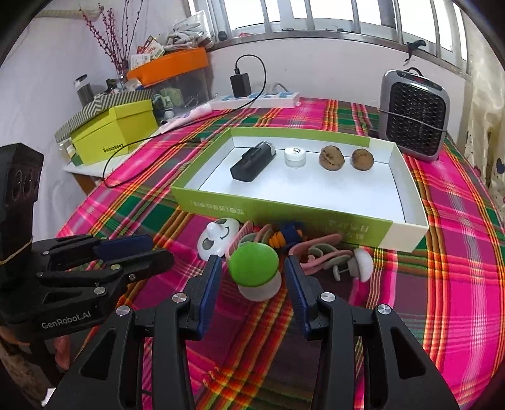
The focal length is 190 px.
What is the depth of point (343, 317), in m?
0.063
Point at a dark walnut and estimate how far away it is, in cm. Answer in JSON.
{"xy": [332, 160], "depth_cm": 20.6}
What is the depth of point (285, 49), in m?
0.438
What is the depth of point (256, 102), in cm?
43.6
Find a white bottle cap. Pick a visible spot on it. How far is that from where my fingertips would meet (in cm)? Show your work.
Where the fingertips would meet: pixel (252, 264), depth ≈ 12.9 cm
White bottle cap: pixel (295, 157), depth ≈ 22.3 cm
Ahead = object depth - fingertip depth = 22.3 - 12.9 = 9.4 cm
Right of the fingertips ≈ 5.2 cm
Down from the fingertips ≈ -10.1 cm
Total distance = √(ahead² + right² + down²) = √(9.4² + 5.2² + (-10.1)²) = 14.7 cm
